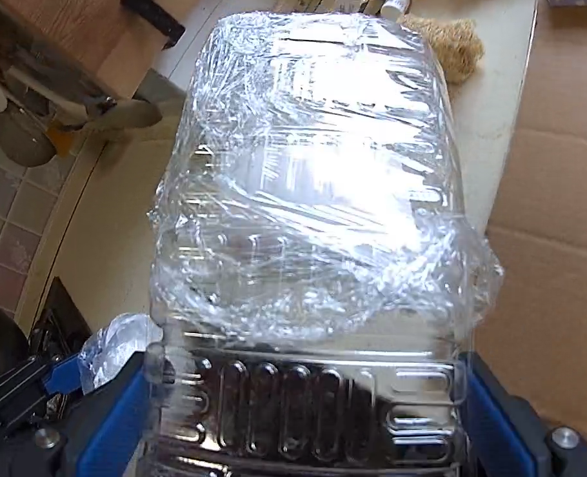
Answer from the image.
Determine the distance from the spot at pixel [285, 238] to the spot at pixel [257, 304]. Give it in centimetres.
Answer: 1.8
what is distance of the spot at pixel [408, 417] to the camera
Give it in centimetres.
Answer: 8.9
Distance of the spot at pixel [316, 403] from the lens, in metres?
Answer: 0.092
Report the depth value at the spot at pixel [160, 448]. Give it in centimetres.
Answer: 9.3
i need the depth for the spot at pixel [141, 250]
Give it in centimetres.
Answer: 51.8
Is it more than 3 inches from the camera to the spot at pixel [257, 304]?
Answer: yes
